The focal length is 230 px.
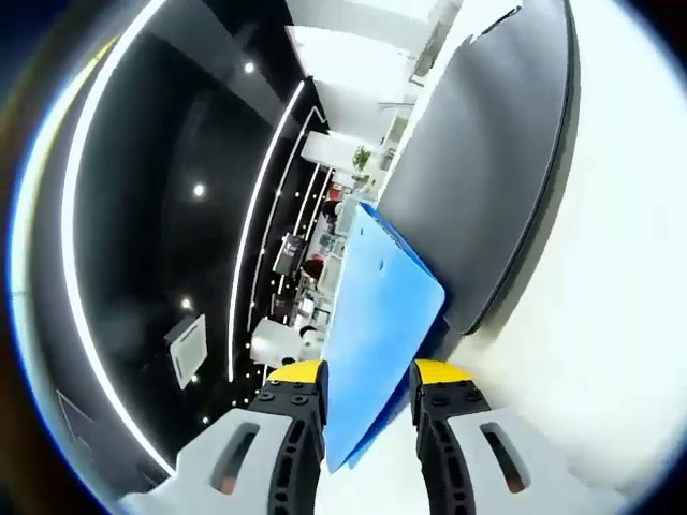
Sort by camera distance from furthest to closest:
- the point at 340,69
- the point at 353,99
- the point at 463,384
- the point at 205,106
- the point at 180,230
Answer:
the point at 353,99 → the point at 340,69 → the point at 180,230 → the point at 205,106 → the point at 463,384

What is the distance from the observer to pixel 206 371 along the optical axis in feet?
10.303

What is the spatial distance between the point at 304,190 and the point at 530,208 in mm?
6069

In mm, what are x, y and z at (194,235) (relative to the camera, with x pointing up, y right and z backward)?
(354, -2390, -2455)

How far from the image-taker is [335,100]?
4.005 m

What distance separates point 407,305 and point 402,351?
0.029 metres

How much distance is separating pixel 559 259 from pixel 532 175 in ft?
0.141

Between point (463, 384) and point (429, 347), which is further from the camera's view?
point (429, 347)

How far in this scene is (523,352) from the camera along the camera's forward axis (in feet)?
0.228

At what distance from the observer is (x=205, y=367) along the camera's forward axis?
10.202 ft

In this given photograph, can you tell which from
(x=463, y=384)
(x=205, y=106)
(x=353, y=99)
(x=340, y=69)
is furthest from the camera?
(x=353, y=99)

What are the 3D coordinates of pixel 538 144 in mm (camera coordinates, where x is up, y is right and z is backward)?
(59, 85, -79)

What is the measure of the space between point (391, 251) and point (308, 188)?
19.508ft

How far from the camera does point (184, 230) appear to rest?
219.5 cm

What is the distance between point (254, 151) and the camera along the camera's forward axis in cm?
318.8

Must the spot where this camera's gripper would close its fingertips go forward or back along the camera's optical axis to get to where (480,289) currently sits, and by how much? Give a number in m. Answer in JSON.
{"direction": "back", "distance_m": 0.029}

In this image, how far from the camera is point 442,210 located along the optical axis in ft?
0.508

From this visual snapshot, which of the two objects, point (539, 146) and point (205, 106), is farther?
point (205, 106)

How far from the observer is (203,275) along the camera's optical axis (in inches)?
112.70

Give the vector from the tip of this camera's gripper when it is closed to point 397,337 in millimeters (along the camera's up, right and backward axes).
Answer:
(7, 7, -9)

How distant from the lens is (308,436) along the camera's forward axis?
5.5cm

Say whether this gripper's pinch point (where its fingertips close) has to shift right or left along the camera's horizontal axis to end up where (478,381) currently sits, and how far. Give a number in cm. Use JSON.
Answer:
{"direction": "right", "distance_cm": 4.0}

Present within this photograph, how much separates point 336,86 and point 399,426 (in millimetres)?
4777

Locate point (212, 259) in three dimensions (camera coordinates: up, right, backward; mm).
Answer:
(33, -2486, -3004)

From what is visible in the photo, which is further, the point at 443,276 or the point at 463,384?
the point at 443,276

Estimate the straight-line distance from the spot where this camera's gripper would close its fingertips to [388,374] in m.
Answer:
0.022

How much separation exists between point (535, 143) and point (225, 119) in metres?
3.383
